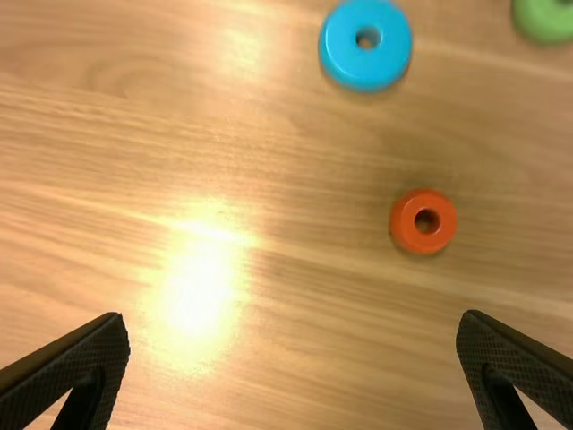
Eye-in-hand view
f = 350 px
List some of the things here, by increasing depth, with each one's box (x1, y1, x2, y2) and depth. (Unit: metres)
1. blue ring: [319, 0, 413, 91], 0.230 m
2. red ring: [390, 190, 458, 254], 0.230 m

